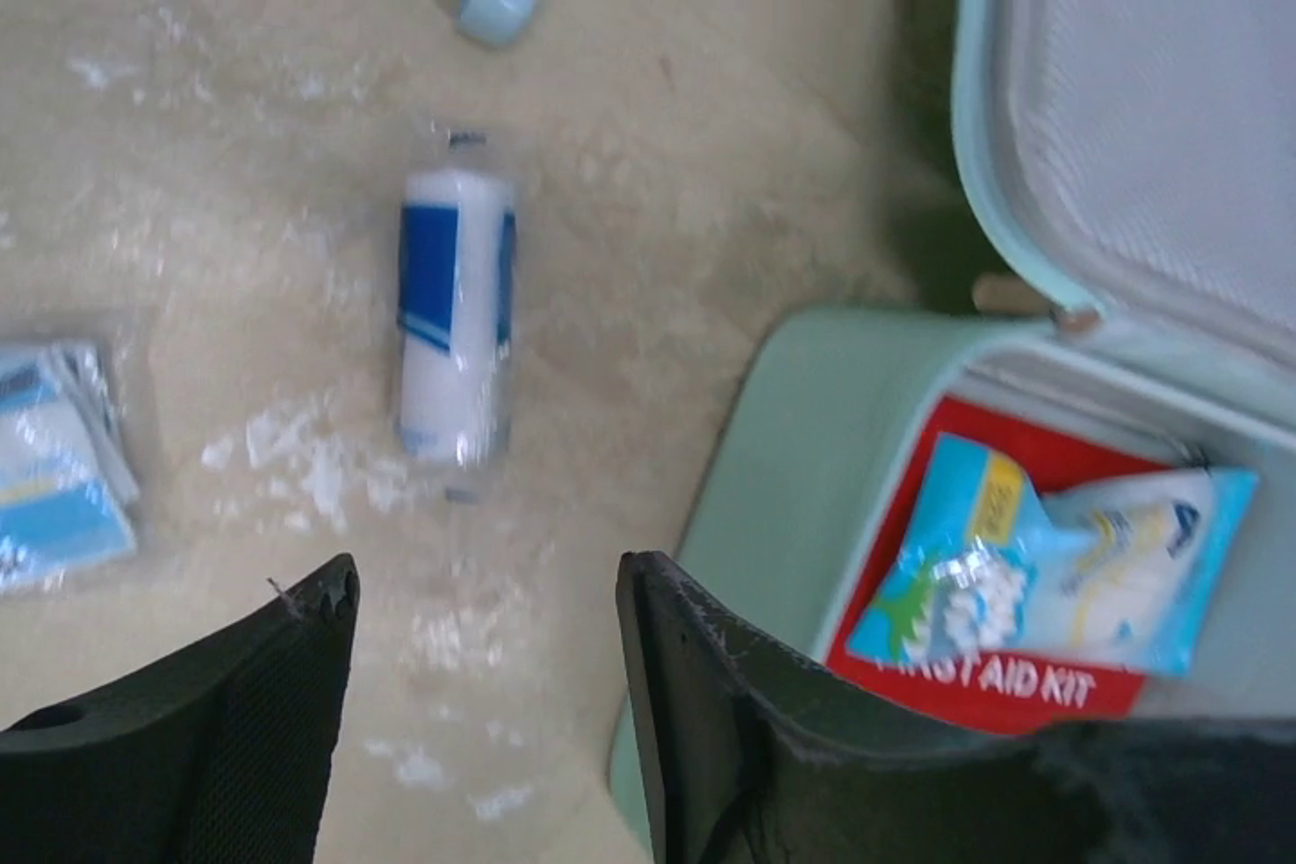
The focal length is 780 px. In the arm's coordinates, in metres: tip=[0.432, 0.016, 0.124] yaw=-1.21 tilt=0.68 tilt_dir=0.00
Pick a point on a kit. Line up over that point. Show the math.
Kit: at (796, 432)
Going straight down, the gripper lands at: (437, 469)
Offset right in the picture ≈ 0.107 m
Offset up in the picture ≈ 0.009 m
Picture right, in the arm's axes = (cos(yaw), sin(yaw)) = (cos(-1.21), sin(-1.21)) = (0.353, -0.936)
Picture up, in the arm's axes = (-sin(yaw), cos(yaw)) = (0.936, 0.353)
Move = offset right · picture right + offset up · picture up = 0.107 · (0.353, -0.936) + 0.009 · (0.936, 0.353) = (0.046, -0.097) m
New position = tip + move = (0.432, 0.016) + (0.046, -0.097) = (0.478, -0.081) m
Length of the move = √(0.046² + (-0.097)²) = 0.107 m
Lined up already (within 0.02 m)? 0.107 ≥ 0.02, so no
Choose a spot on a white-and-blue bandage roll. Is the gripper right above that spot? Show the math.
White-and-blue bandage roll: at (454, 333)
Going straight down, the gripper lands at: (437, 469)
Offset right in the picture ≈ 0.004 m
Offset up in the picture ≈ 0.039 m
Picture right, in the arm's axes = (cos(yaw), sin(yaw)) = (cos(-1.21), sin(-1.21)) = (0.353, -0.936)
Picture up, in the arm's axes = (-sin(yaw), cos(yaw)) = (0.936, 0.353)
Move = offset right · picture right + offset up · picture up = 0.004 · (0.353, -0.936) + 0.039 · (0.936, 0.353) = (0.038, 0.010) m
New position = tip + move = (0.432, 0.016) + (0.038, 0.010) = (0.470, 0.026) m
Length of the move = √(0.038² + 0.010²) = 0.039 m
Lined up (within 0.02 m)? 0.039 ≥ 0.02, so no
